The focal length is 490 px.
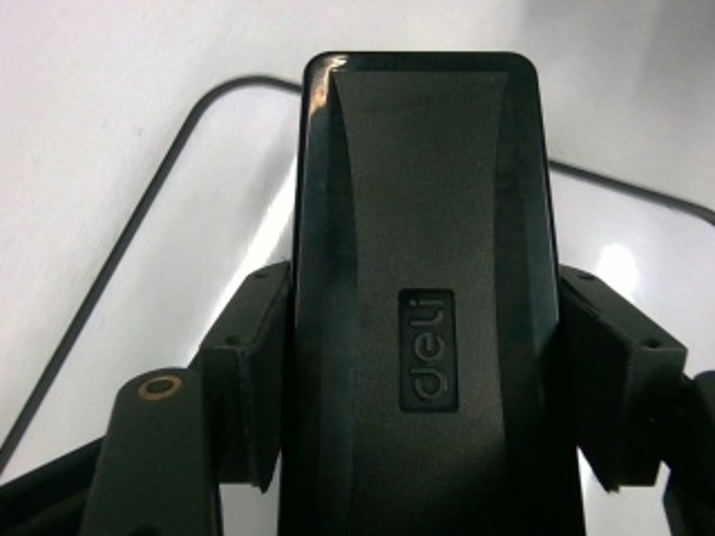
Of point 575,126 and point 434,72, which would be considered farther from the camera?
point 575,126

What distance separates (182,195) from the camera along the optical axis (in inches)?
5.42

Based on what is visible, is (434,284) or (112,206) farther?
(112,206)

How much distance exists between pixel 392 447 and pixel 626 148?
0.12 meters

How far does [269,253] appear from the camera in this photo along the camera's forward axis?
5.14 inches

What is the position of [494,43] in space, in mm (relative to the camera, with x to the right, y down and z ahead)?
(45, -73, 155)

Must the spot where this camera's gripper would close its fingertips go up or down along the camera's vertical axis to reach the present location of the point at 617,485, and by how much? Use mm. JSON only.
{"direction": "down", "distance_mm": 23}

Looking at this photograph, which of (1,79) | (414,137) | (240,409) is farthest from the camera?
(1,79)

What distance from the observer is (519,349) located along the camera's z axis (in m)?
0.08

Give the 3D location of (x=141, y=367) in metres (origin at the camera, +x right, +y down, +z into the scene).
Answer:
(-0.054, 0.025, 0.123)

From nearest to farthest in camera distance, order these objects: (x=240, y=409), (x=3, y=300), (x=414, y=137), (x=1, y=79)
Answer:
(x=240, y=409), (x=414, y=137), (x=3, y=300), (x=1, y=79)

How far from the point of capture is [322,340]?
0.254ft

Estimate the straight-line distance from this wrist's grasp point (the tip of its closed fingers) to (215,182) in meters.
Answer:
0.07

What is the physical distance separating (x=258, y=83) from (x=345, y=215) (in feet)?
0.29

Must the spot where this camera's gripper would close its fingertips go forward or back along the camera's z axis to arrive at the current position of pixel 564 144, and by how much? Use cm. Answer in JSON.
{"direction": "forward", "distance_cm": 2.9}

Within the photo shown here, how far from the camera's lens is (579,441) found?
2.89 inches

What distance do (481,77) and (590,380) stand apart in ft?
0.19

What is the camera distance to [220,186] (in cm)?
13.8

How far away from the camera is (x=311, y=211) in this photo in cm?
8.4

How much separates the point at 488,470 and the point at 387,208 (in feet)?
0.14

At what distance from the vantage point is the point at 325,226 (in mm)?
83

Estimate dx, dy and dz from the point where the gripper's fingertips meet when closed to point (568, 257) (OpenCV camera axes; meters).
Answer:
(0.042, -0.010, 0.013)

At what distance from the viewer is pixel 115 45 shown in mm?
160

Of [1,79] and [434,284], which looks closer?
[434,284]

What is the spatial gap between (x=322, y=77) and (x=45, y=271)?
0.10 m

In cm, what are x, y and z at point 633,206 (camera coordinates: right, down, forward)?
(7.6, -1.7, 13.0)

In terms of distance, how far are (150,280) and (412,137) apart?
8.2cm
